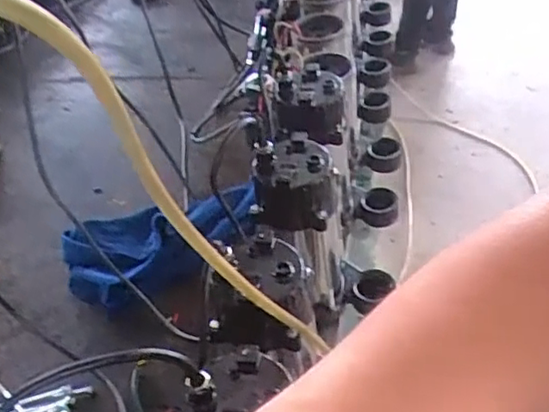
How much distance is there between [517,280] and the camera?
0.307 metres

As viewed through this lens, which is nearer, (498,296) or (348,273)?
(498,296)

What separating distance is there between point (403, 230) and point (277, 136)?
1.305 m

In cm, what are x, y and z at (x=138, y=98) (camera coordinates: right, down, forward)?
(-27.8, -21.9, 128.1)

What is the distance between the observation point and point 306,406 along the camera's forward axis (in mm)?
276

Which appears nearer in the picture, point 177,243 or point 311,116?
point 311,116

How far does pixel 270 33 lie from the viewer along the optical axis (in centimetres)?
105.5

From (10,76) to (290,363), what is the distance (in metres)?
1.019

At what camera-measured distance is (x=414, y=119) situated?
8.223ft

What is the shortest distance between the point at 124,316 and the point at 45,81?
708 mm

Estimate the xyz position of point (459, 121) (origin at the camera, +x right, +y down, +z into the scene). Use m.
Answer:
(0.736, -0.334, 2.493)

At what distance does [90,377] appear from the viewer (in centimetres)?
76.1

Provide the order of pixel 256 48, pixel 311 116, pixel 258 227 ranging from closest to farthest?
pixel 258 227
pixel 311 116
pixel 256 48

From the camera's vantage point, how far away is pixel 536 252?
313 mm

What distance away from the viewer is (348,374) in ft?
0.963

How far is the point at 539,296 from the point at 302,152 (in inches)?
16.55

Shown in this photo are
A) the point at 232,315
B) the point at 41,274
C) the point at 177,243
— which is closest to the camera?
the point at 232,315

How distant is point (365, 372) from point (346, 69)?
0.690 meters

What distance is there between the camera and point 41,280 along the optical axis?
0.981 metres

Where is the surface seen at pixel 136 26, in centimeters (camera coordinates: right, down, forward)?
(-34.7, -45.2, 157.5)

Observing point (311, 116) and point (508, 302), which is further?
point (311, 116)

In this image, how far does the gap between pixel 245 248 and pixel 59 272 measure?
48.5 centimetres

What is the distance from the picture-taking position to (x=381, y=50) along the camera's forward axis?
4.454ft
